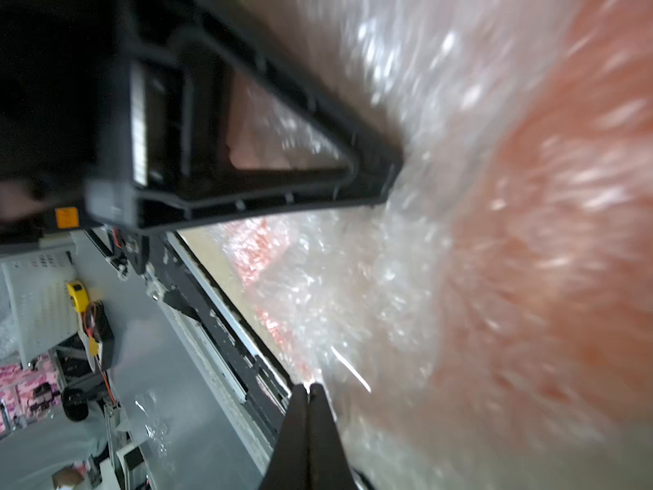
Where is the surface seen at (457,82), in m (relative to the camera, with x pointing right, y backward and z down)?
(0.030, -0.067, -0.035)

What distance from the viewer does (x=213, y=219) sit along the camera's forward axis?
0.083 metres

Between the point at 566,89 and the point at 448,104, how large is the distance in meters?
0.021

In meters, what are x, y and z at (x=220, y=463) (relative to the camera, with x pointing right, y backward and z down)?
(-0.099, -0.247, 0.189)

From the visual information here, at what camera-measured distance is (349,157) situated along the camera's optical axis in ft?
0.253

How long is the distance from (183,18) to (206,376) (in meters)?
0.242

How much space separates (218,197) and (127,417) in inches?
25.73

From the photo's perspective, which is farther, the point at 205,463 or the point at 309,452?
the point at 205,463

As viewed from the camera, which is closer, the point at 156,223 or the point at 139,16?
the point at 139,16

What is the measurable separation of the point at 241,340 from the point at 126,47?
0.167 meters

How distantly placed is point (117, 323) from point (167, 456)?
20.5 cm

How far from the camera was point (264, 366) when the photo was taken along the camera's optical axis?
17.7 cm

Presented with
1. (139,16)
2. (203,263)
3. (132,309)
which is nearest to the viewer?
(139,16)

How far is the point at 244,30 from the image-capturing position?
65mm

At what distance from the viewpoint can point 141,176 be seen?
0.238 feet

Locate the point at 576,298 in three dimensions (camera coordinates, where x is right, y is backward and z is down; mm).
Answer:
(57, -68, 11)

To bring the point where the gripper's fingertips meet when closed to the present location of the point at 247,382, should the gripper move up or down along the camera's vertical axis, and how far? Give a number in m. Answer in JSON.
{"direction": "down", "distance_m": 0.043}

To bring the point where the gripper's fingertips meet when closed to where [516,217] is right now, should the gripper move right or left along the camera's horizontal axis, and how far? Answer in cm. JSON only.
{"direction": "right", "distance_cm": 5.1}

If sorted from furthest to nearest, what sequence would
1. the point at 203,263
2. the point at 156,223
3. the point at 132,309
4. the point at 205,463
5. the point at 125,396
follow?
the point at 125,396
the point at 132,309
the point at 205,463
the point at 203,263
the point at 156,223

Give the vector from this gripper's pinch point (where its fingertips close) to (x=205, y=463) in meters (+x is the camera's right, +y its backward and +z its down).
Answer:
(-0.119, -0.180, 0.160)

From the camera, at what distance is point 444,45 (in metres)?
0.067

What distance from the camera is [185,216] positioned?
83mm

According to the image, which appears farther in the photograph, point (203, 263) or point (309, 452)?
point (203, 263)

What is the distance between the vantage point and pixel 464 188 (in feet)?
0.237

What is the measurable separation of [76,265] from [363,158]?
75.3cm

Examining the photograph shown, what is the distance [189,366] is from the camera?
0.832 feet

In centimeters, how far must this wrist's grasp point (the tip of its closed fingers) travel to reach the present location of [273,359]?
8.3
